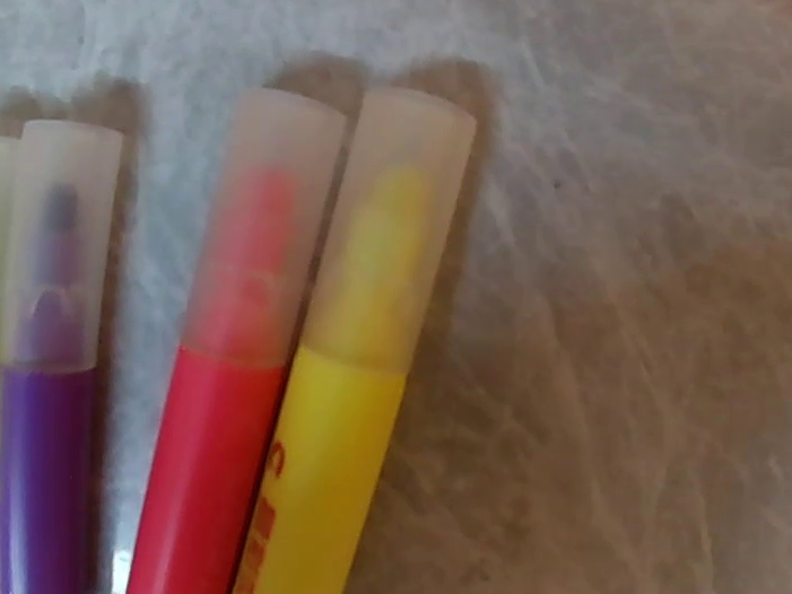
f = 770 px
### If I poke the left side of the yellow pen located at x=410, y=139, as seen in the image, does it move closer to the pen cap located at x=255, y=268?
No

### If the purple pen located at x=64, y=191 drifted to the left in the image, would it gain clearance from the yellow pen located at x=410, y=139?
Yes

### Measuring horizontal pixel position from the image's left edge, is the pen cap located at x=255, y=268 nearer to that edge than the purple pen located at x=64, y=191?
No

